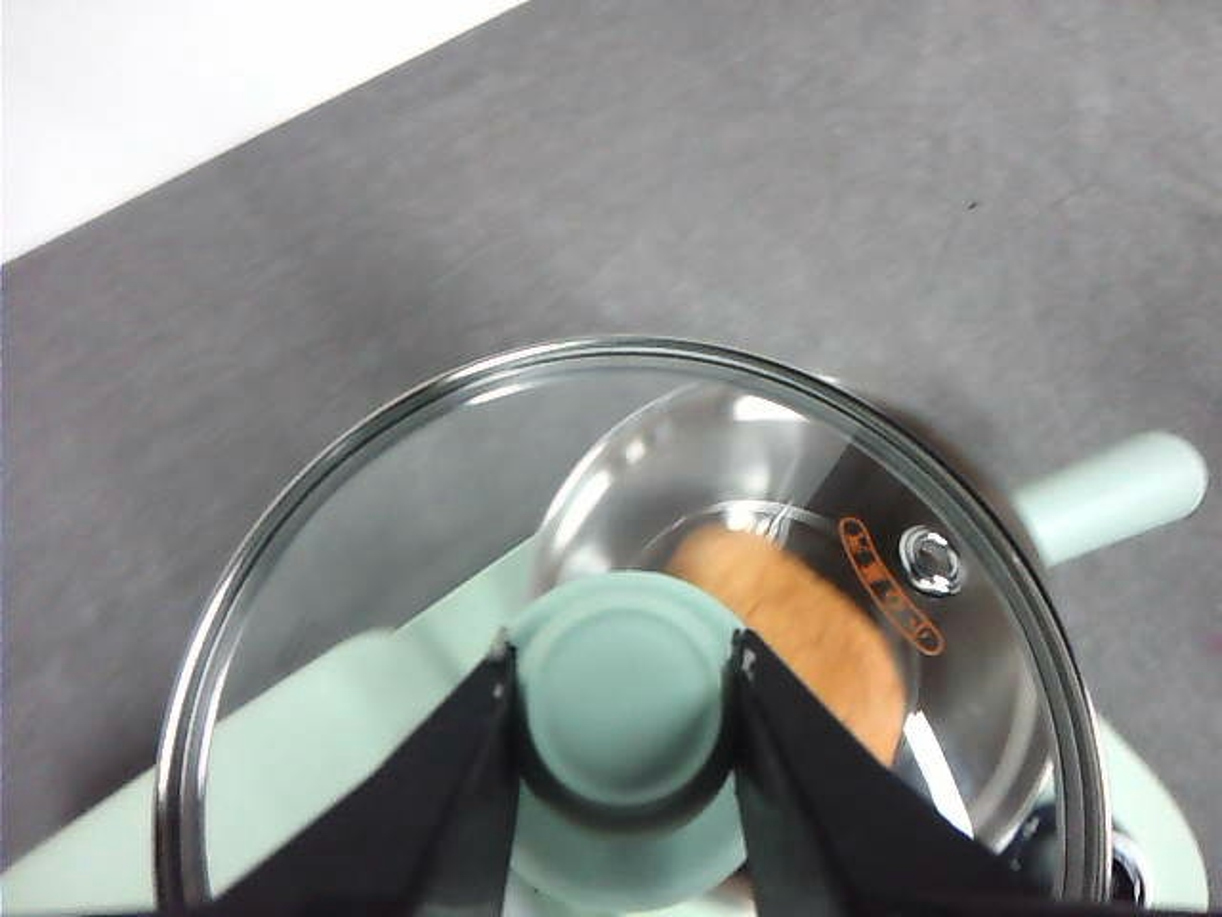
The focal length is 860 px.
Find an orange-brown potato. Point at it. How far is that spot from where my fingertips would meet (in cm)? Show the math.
Where the fingertips would meet: pixel (632, 667), depth ≈ 12.3 cm
Orange-brown potato: pixel (812, 631), depth ≈ 17.1 cm
Forward = object depth - fingertip depth = 17.1 - 12.3 = 4.8 cm
Right of the fingertips ≈ 3.6 cm
Down from the fingertips ≈ 0.4 cm
Total distance = sqrt(forward^2 + right^2 + down^2) = sqrt(4.8^2 + 3.6^2 + 0.4^2) = 6.0 cm
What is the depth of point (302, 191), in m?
0.490
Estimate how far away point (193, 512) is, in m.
0.409
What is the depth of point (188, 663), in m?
0.150
